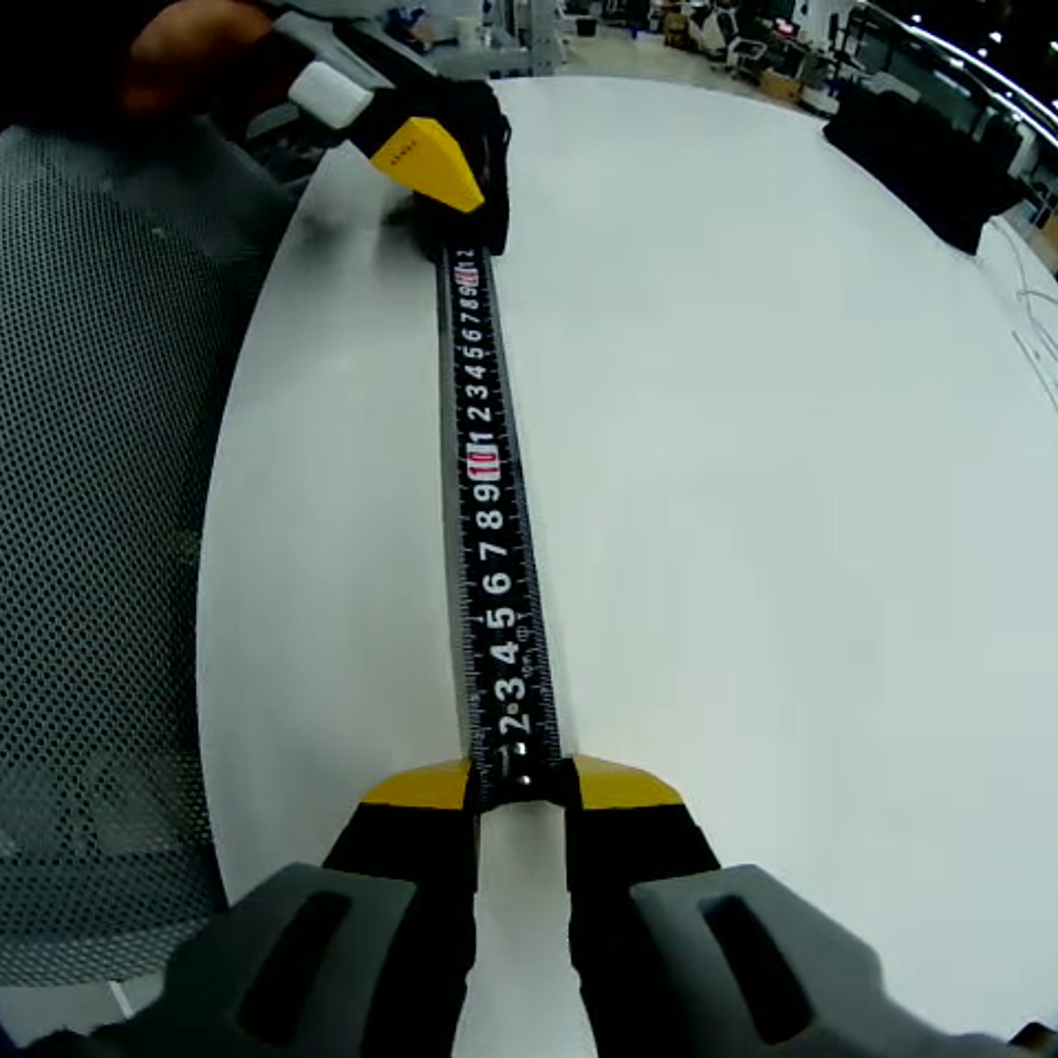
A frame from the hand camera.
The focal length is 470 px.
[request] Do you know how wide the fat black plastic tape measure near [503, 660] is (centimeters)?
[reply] 2.3
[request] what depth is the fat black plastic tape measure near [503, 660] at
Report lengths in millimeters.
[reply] 124
